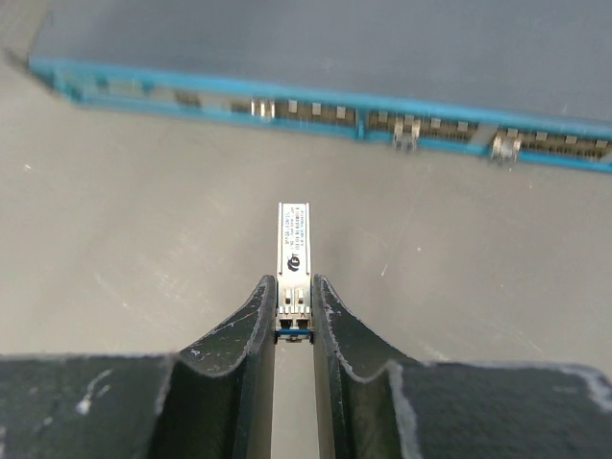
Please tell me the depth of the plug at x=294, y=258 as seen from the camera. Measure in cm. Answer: Around 15 cm.
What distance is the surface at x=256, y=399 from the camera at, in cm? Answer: Close to 6 cm.
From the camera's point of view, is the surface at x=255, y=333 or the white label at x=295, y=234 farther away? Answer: The more distant is the white label at x=295, y=234.
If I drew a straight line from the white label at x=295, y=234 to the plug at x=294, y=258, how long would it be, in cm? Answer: About 1 cm apart.
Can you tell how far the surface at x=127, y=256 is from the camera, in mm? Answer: About 233 mm.
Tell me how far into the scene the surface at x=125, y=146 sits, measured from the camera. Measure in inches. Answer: Roughly 10 in.
